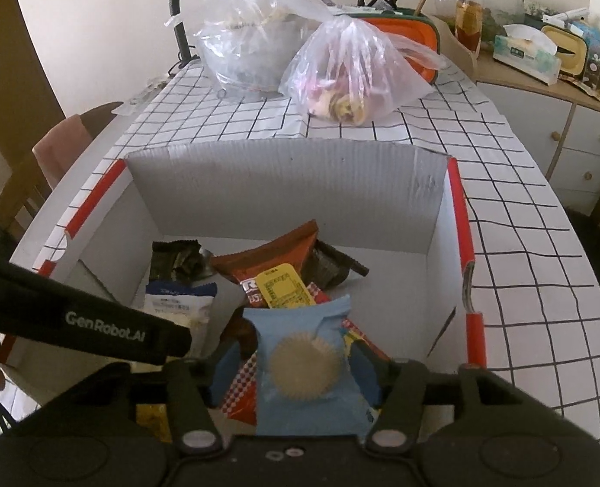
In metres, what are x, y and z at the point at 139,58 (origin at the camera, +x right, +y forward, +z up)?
(-0.485, 0.784, 0.584)

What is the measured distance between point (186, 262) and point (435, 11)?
2.740ft

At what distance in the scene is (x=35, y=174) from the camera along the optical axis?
568mm

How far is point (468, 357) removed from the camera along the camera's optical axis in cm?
11.6

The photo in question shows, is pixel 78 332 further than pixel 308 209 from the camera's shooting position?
No

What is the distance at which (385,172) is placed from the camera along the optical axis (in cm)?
22.1

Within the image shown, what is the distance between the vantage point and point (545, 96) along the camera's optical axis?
0.498 meters

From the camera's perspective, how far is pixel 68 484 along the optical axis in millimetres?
32

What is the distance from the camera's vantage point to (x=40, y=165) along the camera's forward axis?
57.1 cm

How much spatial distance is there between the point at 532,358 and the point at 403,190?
170 mm

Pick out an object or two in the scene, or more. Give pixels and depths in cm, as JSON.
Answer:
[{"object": "light blue packet", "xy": [303, 366], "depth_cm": 15.3}, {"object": "worktop", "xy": [519, 254], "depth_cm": 26.0}]

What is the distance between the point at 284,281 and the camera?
198mm

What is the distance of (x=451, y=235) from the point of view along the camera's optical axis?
176 mm

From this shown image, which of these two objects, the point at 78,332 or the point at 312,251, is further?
the point at 312,251

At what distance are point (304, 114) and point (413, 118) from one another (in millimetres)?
162

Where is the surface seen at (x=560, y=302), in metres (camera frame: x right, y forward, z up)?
(0.239, 0.220, -0.047)

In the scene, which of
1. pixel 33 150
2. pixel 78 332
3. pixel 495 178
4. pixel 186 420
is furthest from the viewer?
pixel 33 150

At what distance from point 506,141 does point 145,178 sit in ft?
1.532
